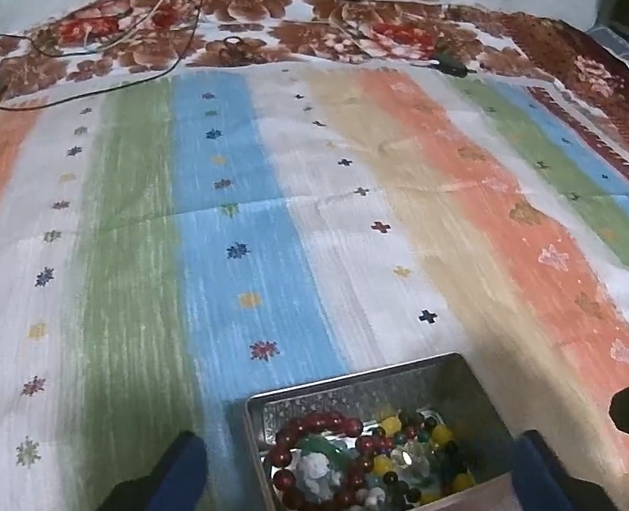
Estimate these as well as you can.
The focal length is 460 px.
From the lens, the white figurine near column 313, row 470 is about 10 inches away.
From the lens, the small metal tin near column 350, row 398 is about 11 inches away.
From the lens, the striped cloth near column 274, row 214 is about 18 inches away.
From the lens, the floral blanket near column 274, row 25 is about 35 inches away.
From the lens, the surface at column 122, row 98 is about 26 inches away.
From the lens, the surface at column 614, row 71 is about 39 inches away.
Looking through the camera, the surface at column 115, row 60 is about 30 inches away.
